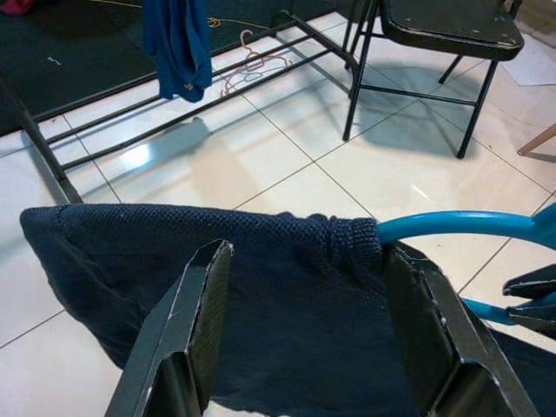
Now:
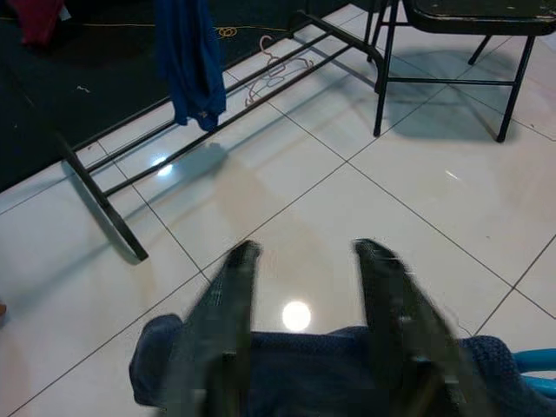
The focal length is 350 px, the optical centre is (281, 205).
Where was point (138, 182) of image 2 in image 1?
[101, 159]
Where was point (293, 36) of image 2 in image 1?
[275, 36]
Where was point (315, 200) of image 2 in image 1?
[279, 195]
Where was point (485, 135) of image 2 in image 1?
[447, 150]
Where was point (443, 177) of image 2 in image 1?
[404, 186]
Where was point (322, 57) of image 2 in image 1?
[300, 58]
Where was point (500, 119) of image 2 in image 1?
[462, 137]
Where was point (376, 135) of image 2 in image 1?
[345, 139]
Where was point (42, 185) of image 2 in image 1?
out of view
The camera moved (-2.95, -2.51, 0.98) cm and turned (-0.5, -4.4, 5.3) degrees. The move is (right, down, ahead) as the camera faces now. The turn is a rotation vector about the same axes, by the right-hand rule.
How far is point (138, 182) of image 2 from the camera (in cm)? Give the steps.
Same point in image 1: (101, 159)
Lens distortion: small
Corrected for the turn = (101, 159) rotated by (0.5, 4.4, -5.3) degrees = (130, 173)
Shift in y = 173 - 182 = -9 px, too small to triangulate
Depth ≈ 101.4 cm
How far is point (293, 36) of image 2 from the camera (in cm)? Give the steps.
Same point in image 1: (275, 36)
Lens distortion: small
Corrected for the turn = (275, 36) rotated by (0.5, 4.4, -5.3) degrees = (286, 32)
Shift in x = 286 - 293 = -7 px, too small to triangulate
Depth ≈ 139.6 cm
